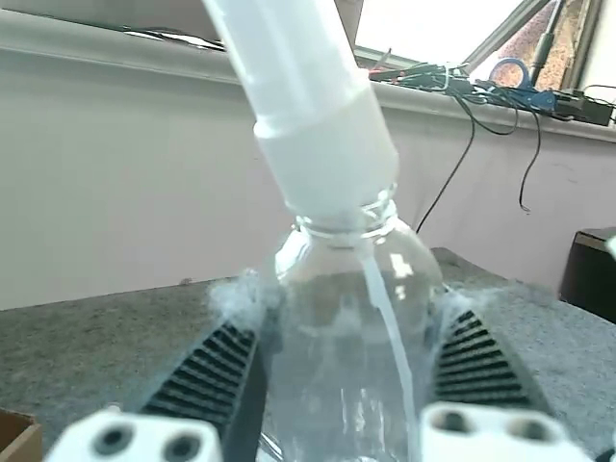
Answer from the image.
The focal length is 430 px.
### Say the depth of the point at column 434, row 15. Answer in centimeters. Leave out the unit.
75

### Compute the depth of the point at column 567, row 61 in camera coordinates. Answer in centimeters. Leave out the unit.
99

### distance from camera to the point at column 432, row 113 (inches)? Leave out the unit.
24

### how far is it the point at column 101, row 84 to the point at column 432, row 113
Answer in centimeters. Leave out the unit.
43

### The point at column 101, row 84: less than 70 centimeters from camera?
yes

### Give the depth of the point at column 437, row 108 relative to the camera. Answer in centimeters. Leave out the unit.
62

